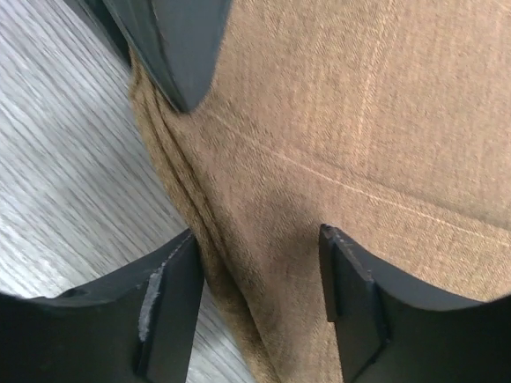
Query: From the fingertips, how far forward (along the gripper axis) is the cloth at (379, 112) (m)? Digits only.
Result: 0.078
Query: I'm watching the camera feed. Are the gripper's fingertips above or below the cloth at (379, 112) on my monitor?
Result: below
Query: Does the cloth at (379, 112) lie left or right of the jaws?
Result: right
